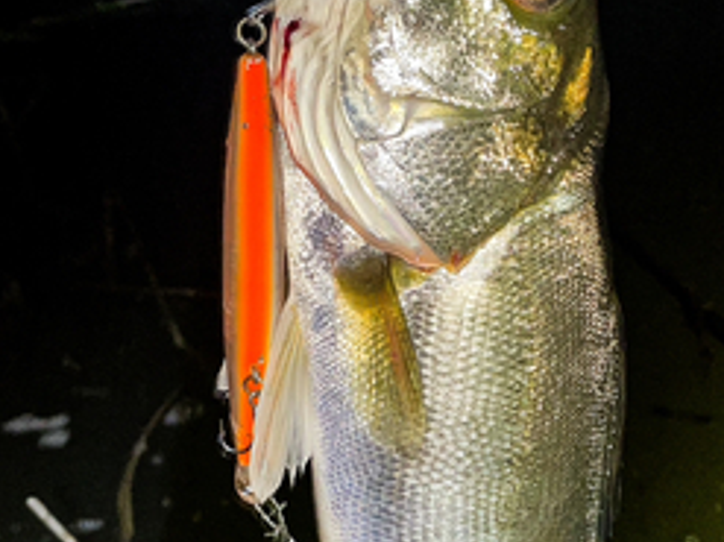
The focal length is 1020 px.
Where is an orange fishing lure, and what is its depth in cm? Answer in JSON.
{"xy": [253, 253], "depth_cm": 31.2}
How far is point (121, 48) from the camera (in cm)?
47.0
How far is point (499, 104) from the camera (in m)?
0.284
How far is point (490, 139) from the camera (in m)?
0.287
